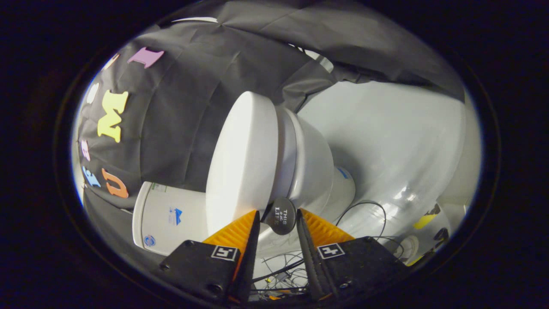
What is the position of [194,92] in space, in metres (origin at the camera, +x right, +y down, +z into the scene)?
(-0.525, -0.454, 0.649)

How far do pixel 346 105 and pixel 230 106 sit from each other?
2.289ft

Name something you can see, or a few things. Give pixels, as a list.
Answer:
- toilet lid (239, 158)
- white bowl (312, 163)
- pale glossy floor (399, 141)
- seat (286, 146)
- white tank (167, 218)

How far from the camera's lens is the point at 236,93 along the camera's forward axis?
764 mm

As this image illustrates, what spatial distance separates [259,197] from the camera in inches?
5.73

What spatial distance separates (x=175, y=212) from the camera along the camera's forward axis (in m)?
0.363

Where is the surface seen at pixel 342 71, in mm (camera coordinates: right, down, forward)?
(391, -586, 614)

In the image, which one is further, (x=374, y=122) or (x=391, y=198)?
(x=374, y=122)

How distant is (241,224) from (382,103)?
653mm

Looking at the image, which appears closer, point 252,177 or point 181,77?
point 252,177

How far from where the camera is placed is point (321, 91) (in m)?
0.784

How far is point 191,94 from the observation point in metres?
0.648

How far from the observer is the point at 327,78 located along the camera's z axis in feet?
2.312

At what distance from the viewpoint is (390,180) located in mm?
323

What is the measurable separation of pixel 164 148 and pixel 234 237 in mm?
999

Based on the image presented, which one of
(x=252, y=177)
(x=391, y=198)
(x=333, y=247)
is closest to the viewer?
(x=333, y=247)

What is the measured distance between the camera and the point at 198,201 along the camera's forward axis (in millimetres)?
489

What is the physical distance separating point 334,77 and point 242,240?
96.1cm
